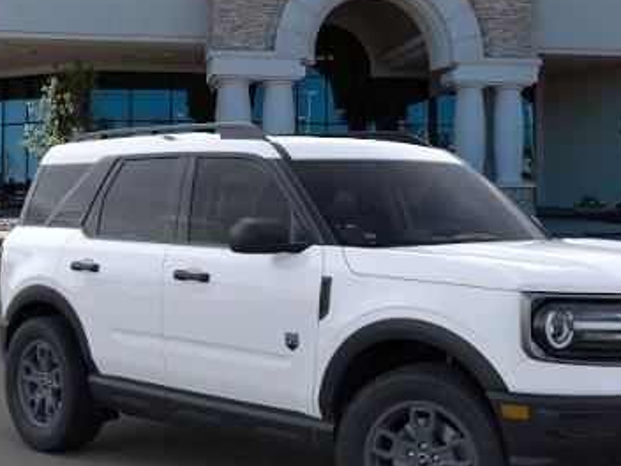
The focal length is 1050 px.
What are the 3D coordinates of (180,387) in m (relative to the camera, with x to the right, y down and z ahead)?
(-0.66, 0.79, 5.46)

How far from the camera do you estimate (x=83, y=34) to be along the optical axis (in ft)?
102

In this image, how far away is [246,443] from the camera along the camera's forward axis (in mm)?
6430

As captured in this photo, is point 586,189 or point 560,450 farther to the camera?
point 586,189

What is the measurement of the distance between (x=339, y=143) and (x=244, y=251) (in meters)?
1.01

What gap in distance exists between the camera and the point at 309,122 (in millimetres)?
37734

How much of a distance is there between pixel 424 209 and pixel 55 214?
2.39 metres

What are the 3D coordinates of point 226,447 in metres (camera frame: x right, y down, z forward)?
(-0.50, 1.28, 6.36)

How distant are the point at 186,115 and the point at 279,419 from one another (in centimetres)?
3363

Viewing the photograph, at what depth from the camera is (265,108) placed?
29.9 meters

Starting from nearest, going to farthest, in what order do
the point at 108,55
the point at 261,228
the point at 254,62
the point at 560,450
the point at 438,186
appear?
the point at 560,450
the point at 261,228
the point at 438,186
the point at 254,62
the point at 108,55

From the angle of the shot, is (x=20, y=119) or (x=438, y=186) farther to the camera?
(x=20, y=119)

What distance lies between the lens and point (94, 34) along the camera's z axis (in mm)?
31034

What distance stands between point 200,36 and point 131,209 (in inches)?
1021

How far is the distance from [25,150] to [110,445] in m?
33.4

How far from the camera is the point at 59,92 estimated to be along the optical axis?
30.6 metres

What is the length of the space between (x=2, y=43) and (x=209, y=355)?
94.2 ft

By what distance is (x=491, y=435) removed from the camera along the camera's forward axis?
419 centimetres

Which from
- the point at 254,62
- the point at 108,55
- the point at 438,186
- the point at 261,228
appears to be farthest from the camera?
the point at 108,55

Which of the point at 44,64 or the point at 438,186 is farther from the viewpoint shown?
the point at 44,64

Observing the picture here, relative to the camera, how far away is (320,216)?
16.4ft

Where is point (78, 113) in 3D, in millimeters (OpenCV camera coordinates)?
(-6672, -3433, 30477)

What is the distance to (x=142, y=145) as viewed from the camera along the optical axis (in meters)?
6.16
